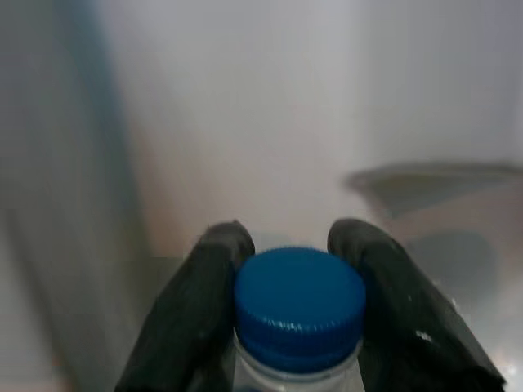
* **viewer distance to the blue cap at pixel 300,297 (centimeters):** 6.6
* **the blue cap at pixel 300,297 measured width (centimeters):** 2.5
